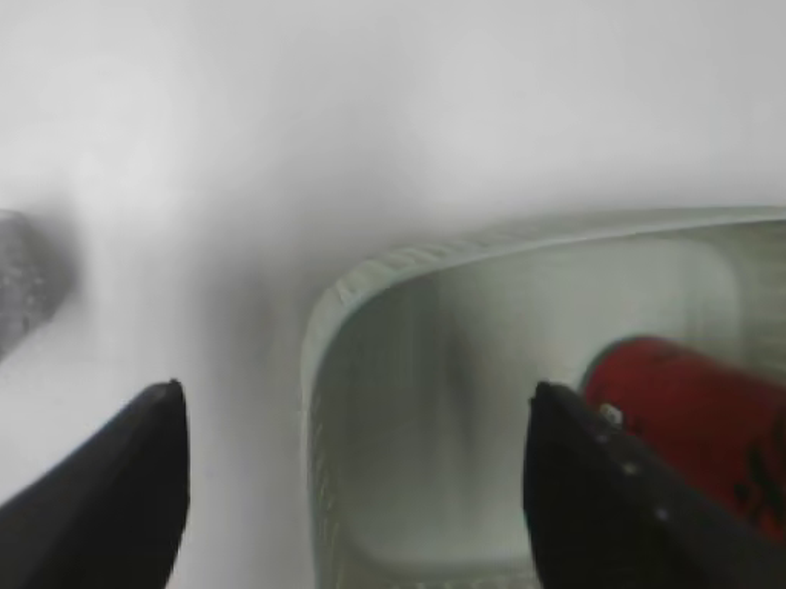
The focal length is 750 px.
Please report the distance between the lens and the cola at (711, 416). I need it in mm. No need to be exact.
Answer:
~229mm
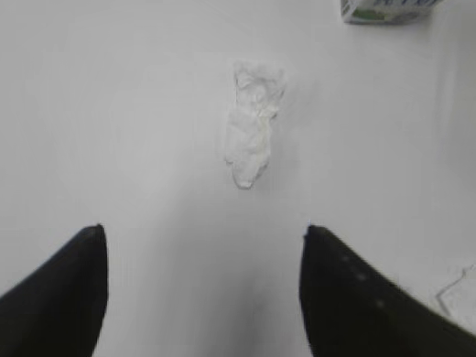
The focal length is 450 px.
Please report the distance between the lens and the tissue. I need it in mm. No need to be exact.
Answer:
~351mm
